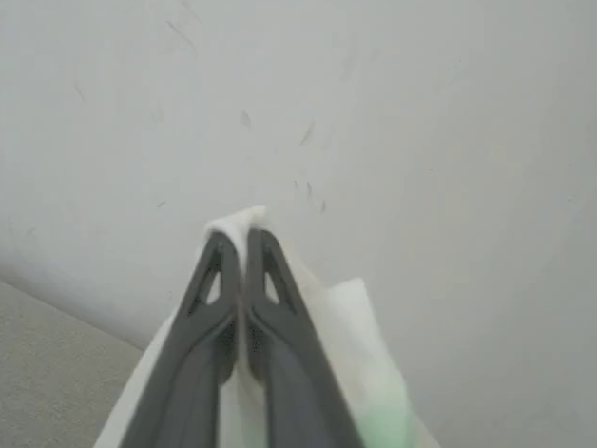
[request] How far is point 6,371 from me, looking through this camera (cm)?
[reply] Around 41.7 cm.
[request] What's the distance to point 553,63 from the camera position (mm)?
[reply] Around 338 mm.
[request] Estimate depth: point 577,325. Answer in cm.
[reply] Around 42.4 cm.
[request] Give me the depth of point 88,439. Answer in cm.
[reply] Around 38.9 cm.
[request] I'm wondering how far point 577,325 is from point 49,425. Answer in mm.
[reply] Around 450 mm.
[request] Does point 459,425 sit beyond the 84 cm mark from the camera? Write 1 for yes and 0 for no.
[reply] 0
